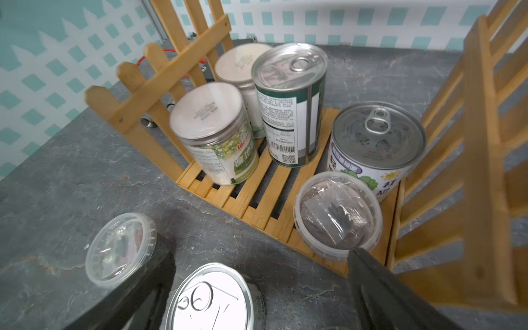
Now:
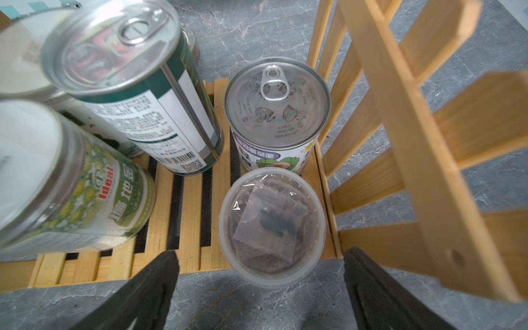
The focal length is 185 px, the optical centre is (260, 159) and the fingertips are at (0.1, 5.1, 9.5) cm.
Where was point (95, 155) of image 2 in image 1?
[246, 123]
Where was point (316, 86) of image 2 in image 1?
[416, 135]
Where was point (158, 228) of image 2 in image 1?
[249, 188]
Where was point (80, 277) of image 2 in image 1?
[199, 191]
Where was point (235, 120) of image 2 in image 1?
[337, 134]
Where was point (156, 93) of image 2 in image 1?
[298, 100]
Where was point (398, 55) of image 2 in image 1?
[495, 132]
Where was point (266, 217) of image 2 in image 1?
[333, 209]
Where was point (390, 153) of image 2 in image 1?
[463, 201]
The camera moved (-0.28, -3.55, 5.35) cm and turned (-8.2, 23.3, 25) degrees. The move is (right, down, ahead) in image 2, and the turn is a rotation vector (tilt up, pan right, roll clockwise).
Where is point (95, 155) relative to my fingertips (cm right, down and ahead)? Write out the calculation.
Match in image 1: (246, 123)
Lens distortion: small
Without the rotation = (246, 123) rotated by (8.2, -23.3, -25) degrees = (139, 117)
Parallax in x = 139 - 95 = 44 px
Pixels from centre = 139 - 260 = -121 px
Depth = (focal length * move right - pixels from centre * move ahead) / parallax = (185 * (-0.28) - (-121) * 5.35) / 44 = (-51.8 - (-647.35)) / 44 = 595.55 / 44 = 13.5 cm
Right of the camera = (x - centre x) * depth / focal length = (95 - 260) * 13.5 / 185 = -12.0 cm
Down from the camera = (y - centre y) * depth / focal length = (155 - 159) * 13.5 / 185 = -0.3 cm
From the fingertips = (right, down, depth) - fingertips = (-12.0, -0.3, 13.5) - (0.1, 5.1, 9.5) = (-12.1, -5.4, 4.0) cm
Between the fingers? no
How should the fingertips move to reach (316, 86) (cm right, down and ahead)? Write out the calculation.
Match in image 1: (416, 135)
Lens distortion: small
Without the rotation = (416, 135) rotated by (8.2, -23.3, -25) degrees = (297, 75)
Parallax in x = 297 - 316 = -19 px
Pixels from centre = 297 - 260 = 37 px
Depth = (focal length * move right - pixels from centre * move ahead) / parallax = (185 * (-0.28) - 37 * 5.35) / (-19) = (-51.8 - 197.95) / (-19) = -249.75 / (-19) = 13.1 cm
Right of the camera ≈ 4.0 cm
Down from the camera ≈ -4.9 cm
From the fingertips = (right, down, depth) - fingertips = (4.0, -4.9, 13.1) - (0.1, 5.1, 9.5) = (3.9, -10.0, 3.6) cm
Between the fingers? no
